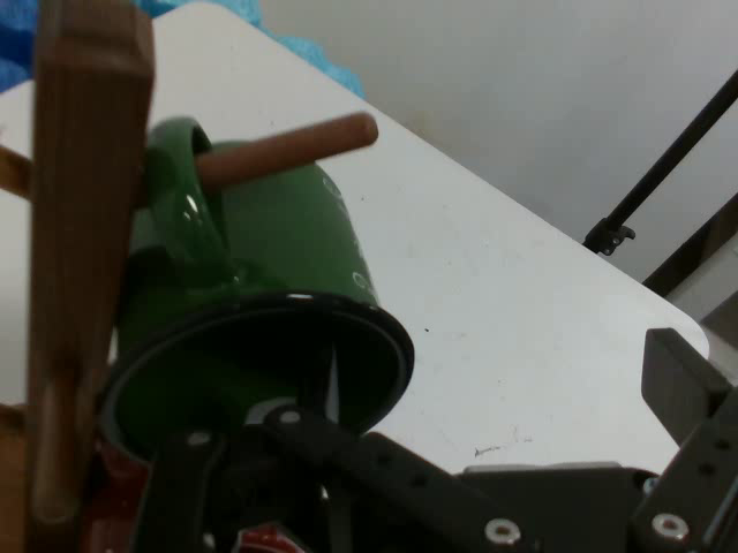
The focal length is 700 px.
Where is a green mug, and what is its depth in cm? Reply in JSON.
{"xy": [249, 313], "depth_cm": 16.6}
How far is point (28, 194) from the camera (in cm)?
16.2
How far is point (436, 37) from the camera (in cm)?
104.6
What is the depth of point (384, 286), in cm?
54.1
